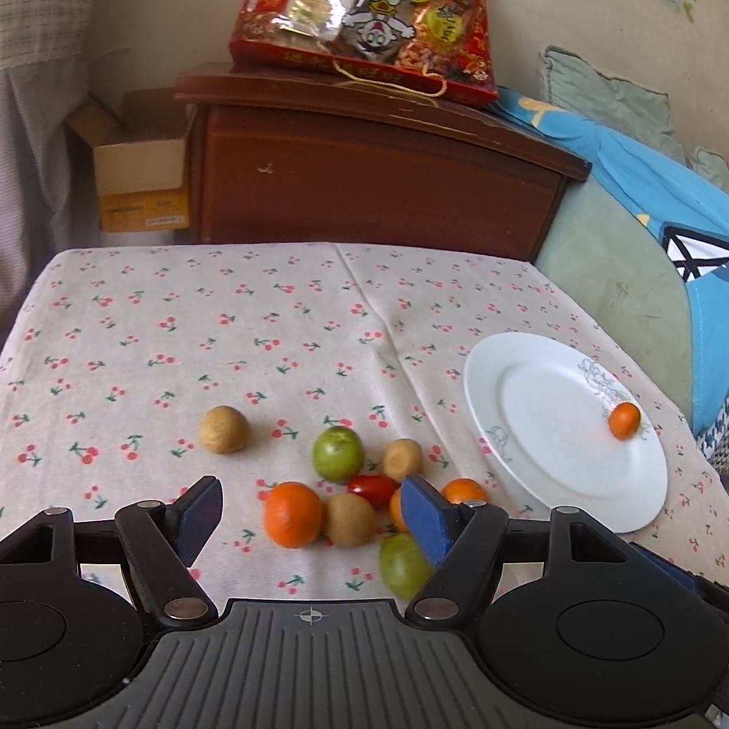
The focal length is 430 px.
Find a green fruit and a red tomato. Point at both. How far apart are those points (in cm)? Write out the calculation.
Green fruit: at (338, 452), depth ~ 22.0 cm
Red tomato: at (372, 489), depth ~ 21.7 cm
Difference across the image ~ 2.6 cm
Depth difference = 22.0 - 21.7 = 0.3 cm
Straight-line distance = sqrt(difference across the image**2 + depth difference**2) = sqrt(2.6**2 + 0.3**2) = 2.6 cm
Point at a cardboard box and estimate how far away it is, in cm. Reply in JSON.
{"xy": [139, 174], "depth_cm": 46.9}
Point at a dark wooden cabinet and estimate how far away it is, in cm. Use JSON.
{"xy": [369, 179], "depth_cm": 41.2}
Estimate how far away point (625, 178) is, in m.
0.355
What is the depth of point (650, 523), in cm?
23.3
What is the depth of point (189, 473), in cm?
22.3
